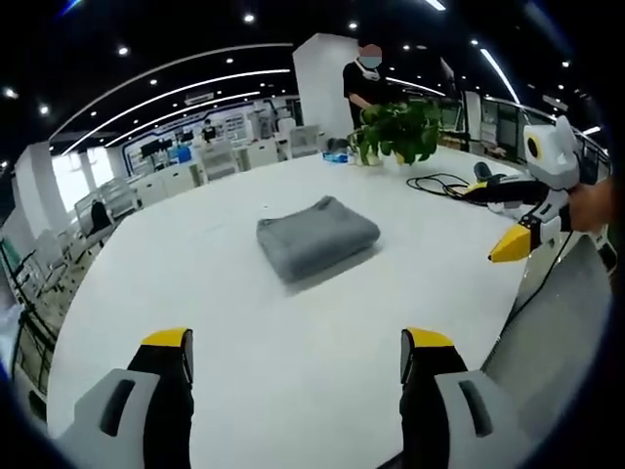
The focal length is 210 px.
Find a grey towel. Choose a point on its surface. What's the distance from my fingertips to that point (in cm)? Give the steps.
Where the fingertips would meet: at (301, 318), depth ≈ 12.4 cm
Grey towel: at (307, 241), depth ≈ 33.7 cm
Ahead = object depth − fingertip depth = 33.7 − 12.4 = 21.3 cm
Right of the fingertips ≈ 0.5 cm
Down from the fingertips ≈ -4.5 cm
Straight-line distance = √(ahead² + right² + down²) = √(21.3² + 0.5² + (-4.5)²) = 21.8 cm
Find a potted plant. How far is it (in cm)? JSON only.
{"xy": [404, 129], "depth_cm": 59.3}
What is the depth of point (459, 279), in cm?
25.9
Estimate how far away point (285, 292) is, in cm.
30.0
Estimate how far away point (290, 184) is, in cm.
73.7
